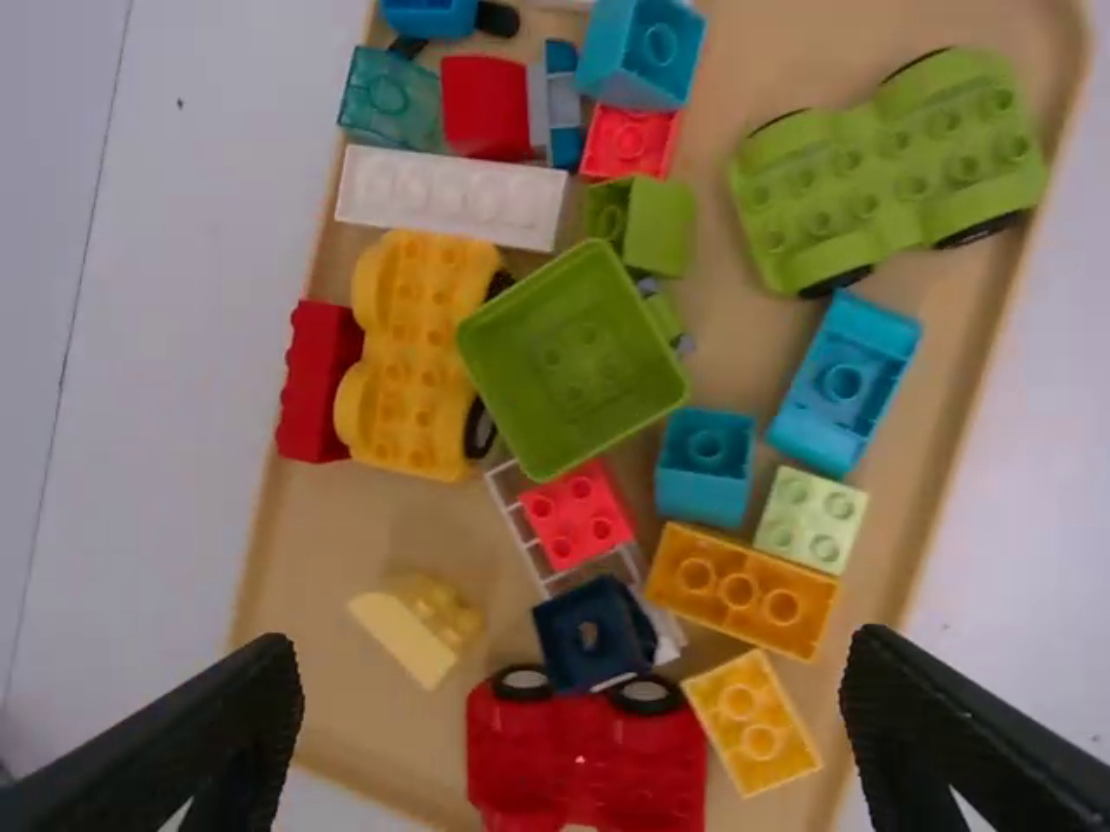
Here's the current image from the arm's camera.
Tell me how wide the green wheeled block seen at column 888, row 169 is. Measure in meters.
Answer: 0.053 m
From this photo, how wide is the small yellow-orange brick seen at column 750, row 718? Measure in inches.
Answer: 1.3 in
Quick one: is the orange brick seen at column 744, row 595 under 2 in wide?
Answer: Yes
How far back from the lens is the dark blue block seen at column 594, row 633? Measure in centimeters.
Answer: 25.0 cm
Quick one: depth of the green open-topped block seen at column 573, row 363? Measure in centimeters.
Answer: 25.1 cm
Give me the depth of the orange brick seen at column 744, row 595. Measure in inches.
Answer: 9.7 in
